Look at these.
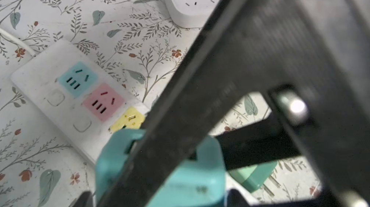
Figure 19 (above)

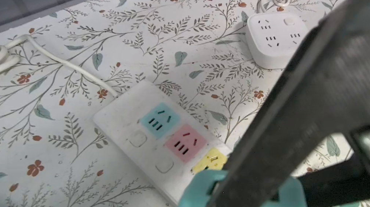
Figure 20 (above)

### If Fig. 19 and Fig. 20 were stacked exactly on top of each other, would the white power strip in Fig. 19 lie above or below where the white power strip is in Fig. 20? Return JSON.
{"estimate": "above"}

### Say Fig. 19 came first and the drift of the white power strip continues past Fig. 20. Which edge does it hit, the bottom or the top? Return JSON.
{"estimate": "the bottom"}

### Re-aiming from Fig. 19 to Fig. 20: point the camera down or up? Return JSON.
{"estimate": "up"}

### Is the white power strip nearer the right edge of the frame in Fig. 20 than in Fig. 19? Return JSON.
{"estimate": "yes"}

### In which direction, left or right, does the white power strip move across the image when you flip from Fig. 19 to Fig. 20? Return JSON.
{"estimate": "right"}

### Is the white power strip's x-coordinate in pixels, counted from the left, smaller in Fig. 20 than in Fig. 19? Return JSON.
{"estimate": "no"}

